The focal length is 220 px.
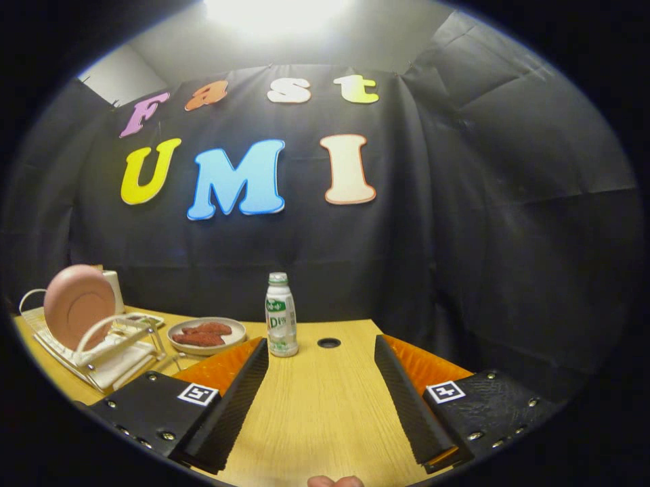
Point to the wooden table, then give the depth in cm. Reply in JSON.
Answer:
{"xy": [318, 412], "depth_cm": 21.9}

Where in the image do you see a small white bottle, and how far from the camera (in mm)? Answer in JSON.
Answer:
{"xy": [282, 315], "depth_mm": 399}

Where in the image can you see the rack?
(108, 355)

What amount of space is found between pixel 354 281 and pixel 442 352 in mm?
445

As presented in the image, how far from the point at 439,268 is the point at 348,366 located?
1.658 ft

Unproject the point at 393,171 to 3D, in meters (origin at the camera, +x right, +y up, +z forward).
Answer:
(0.238, 0.289, 0.709)

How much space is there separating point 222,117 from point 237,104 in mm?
97

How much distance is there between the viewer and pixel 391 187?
70.4 centimetres

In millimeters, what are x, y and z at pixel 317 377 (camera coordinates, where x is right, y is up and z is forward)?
(-12, -270, 325)

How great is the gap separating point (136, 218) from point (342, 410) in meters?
0.951

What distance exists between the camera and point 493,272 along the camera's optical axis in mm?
455

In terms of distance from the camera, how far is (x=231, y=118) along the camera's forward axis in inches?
27.43

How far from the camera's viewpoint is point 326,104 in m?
0.729

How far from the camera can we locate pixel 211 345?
40.3cm

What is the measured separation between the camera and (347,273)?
2.224 feet

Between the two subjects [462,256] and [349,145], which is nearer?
[462,256]

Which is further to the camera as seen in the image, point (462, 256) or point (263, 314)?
point (263, 314)

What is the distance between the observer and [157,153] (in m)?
0.659

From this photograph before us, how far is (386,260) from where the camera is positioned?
0.695 metres

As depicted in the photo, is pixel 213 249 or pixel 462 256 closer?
pixel 462 256
